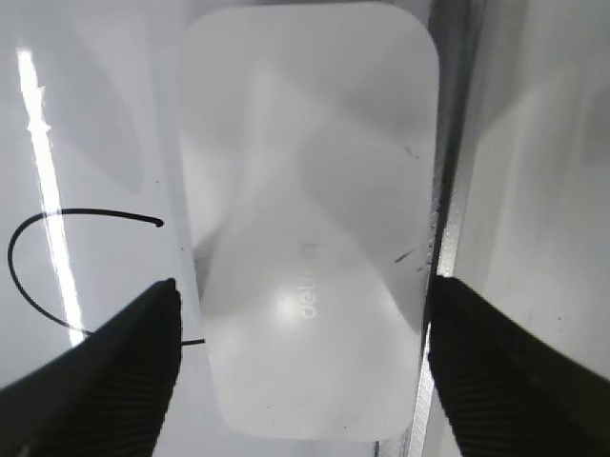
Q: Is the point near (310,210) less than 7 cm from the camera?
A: no
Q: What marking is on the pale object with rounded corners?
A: Small light lettering reading "deli"
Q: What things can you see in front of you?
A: A pale rounded rectangular object, a thin curved strand, and two dark gripper tips
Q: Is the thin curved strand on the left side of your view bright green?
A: No, the thin curved strand is black.
